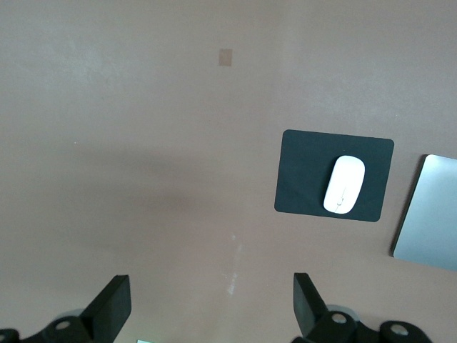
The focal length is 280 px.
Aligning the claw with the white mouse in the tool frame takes 22 cm right and 2 cm up.
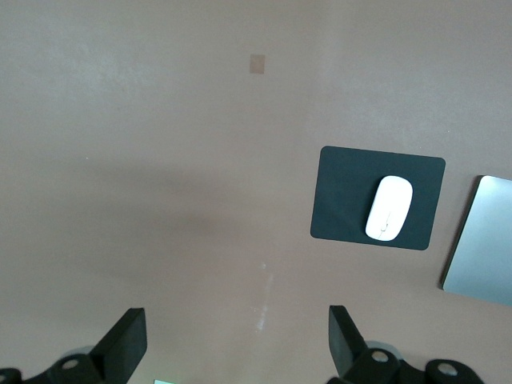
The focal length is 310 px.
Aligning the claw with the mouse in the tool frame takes 23 cm right and 3 cm up.
